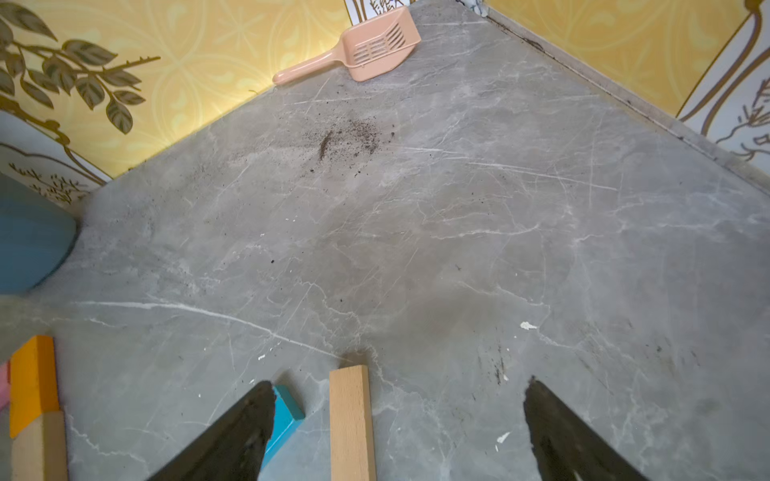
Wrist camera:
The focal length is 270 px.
**Question:** How far is the blue block seen at [290, 416] in front of your fingers, counting only the gripper's forward direction? Give it in millimetres.
**Answer:** 55

**Question:** How much do the fingers need to go left or right to get in line with the blue block seen at [290, 416]? Give it in millimetres.
**Answer:** left 74

**Question:** What's the vertical misalignment between the gripper heading and the blue block seen at [290, 416], seen in the wrist cam? Give it in millimetres.
**Answer:** down 98

